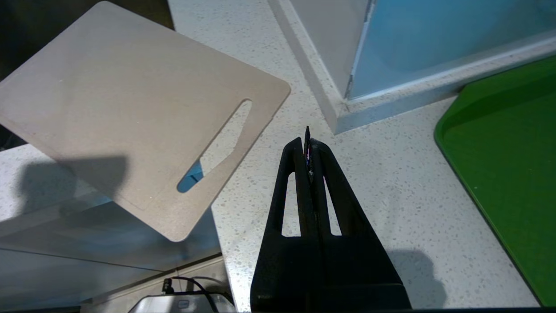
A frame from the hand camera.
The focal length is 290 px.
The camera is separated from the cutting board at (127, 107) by 38.4 cm.
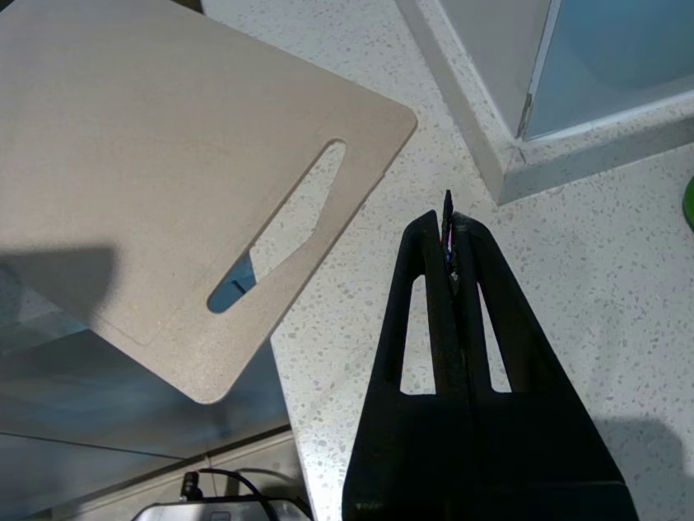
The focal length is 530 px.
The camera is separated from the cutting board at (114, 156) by 39.9 cm.
